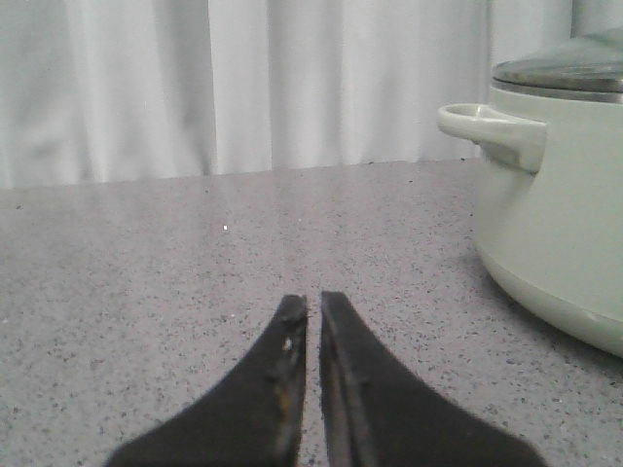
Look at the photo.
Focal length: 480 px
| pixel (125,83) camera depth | 62.6 cm |
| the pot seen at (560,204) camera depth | 23.5 cm |
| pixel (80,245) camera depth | 45.6 cm |
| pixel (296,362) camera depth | 8.1 cm |
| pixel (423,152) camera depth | 65.2 cm |
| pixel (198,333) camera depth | 30.3 cm |
